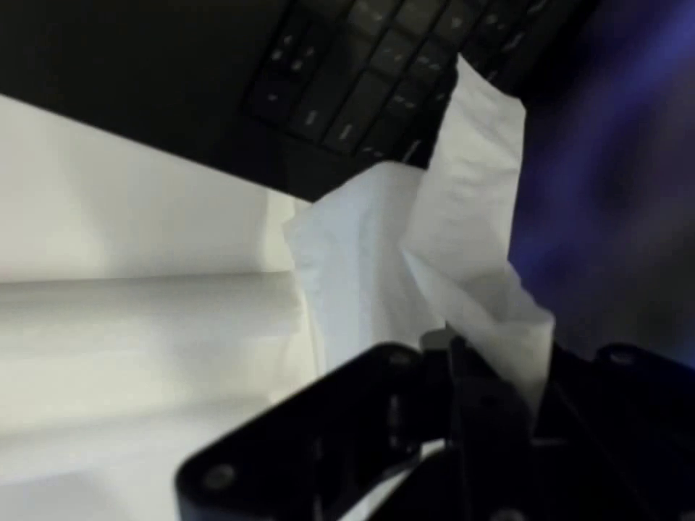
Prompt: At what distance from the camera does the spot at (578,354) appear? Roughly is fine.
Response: About 23 centimetres.

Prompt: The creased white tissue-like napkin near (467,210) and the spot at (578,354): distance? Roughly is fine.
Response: About 12 centimetres.

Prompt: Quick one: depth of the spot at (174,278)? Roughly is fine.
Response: About 27 centimetres.

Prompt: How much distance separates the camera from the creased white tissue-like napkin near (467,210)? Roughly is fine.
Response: About 15 centimetres.

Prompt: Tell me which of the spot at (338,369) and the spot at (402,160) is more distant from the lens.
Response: The spot at (402,160).

